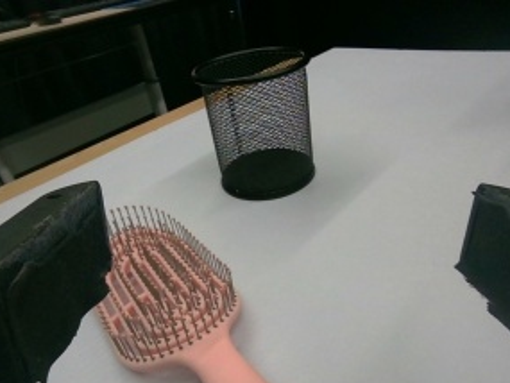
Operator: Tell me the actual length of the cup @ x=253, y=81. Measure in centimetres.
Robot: I'd guess 12.7 centimetres.
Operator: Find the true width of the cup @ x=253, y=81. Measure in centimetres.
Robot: 7.6 centimetres wide.
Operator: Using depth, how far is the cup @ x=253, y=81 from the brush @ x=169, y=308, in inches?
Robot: They're about 6.1 inches apart.
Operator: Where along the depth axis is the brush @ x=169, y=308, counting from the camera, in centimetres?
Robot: 21.0 centimetres.
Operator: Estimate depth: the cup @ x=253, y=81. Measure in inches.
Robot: Estimated at 10.3 inches.
